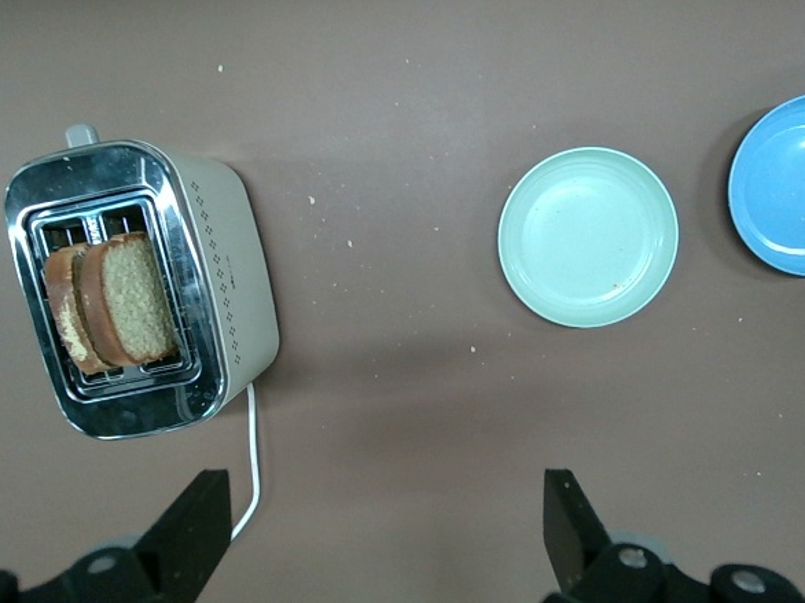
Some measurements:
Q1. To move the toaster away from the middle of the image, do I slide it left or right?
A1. left

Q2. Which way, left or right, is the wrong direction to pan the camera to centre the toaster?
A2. right

